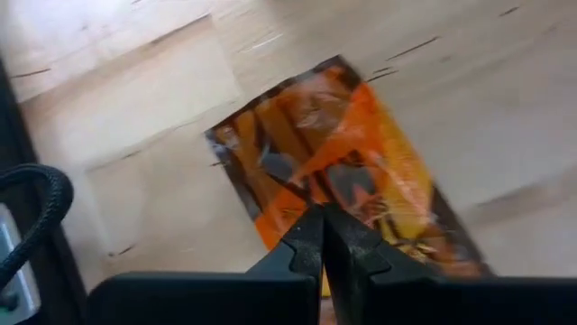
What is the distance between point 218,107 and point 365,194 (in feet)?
0.255

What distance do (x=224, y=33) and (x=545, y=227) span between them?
6.61 inches

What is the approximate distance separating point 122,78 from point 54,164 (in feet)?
0.180

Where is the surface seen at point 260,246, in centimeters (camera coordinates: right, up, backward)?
(-1.4, -3.8, -13.4)

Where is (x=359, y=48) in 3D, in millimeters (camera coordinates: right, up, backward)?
(31, 53, -133)

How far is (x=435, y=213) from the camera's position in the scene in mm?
128

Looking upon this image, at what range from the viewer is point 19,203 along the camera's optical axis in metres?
0.128

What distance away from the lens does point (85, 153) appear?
5.60 inches

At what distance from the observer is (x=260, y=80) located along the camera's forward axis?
0.446ft

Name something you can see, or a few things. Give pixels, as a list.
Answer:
- orange packet [347, 171]

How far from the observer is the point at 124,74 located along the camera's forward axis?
0.142 meters

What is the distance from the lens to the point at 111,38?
143 mm

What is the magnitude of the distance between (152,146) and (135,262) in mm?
56

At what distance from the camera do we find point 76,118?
14.3cm

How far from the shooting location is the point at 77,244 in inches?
5.57
